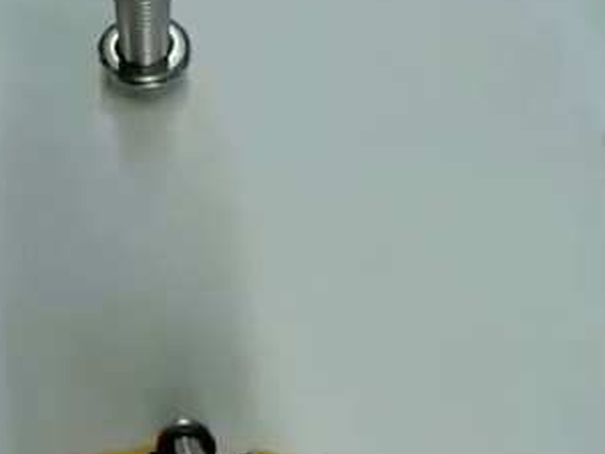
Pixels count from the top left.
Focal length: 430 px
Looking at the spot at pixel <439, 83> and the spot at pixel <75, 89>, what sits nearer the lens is the spot at pixel <75, 89>.
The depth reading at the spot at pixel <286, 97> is 18.1 cm.
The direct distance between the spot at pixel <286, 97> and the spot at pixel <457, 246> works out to 10.0 cm.
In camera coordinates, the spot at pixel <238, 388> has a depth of 14.0 cm.
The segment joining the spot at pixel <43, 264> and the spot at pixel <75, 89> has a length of 7.6 cm.
